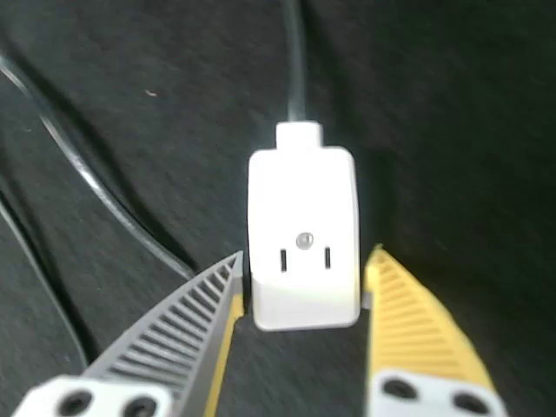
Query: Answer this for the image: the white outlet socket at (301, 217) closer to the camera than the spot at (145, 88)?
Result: yes
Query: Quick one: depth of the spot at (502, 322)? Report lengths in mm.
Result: 118 mm
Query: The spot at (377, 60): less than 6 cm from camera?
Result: no
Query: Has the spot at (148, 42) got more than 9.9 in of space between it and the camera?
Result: no
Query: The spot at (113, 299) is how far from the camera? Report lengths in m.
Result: 0.158 m
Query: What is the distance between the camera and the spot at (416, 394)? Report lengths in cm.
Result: 7.2 cm
